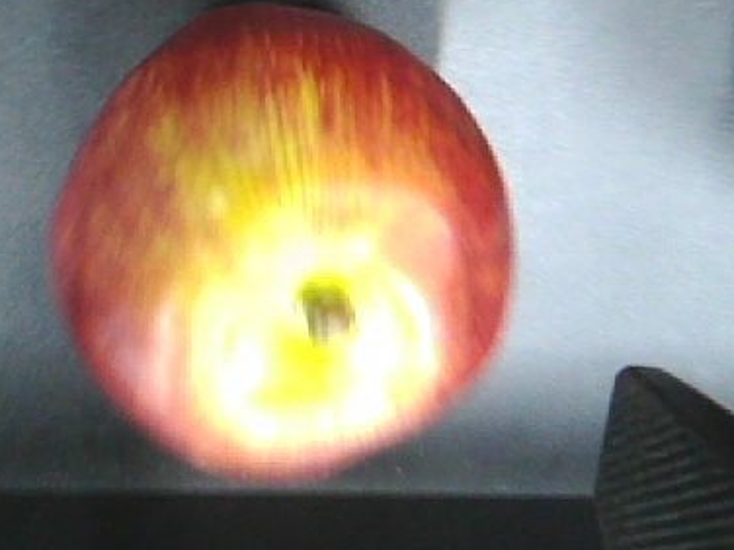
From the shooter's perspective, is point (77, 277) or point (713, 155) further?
point (713, 155)

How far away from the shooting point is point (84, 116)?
198 mm

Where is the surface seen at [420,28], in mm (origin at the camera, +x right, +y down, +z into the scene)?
(11, -50, 193)

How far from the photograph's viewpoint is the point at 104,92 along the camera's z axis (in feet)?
0.64

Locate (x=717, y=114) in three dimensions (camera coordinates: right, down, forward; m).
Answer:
(0.073, -0.034, 0.209)

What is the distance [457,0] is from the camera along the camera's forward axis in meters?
0.19

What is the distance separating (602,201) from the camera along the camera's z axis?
218mm

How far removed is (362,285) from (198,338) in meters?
0.02

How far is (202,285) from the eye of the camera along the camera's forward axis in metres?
0.13

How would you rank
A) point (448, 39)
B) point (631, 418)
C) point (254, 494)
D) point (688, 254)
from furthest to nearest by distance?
1. point (254, 494)
2. point (688, 254)
3. point (448, 39)
4. point (631, 418)

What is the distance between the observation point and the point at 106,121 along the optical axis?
14.4cm

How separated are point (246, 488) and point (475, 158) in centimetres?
14.7

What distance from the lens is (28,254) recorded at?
8.46 inches

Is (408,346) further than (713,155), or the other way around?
(713,155)

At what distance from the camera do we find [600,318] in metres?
0.24

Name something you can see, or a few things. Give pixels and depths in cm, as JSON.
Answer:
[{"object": "apple", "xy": [282, 244], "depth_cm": 12.8}]

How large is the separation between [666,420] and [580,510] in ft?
0.54

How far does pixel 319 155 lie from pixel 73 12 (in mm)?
86
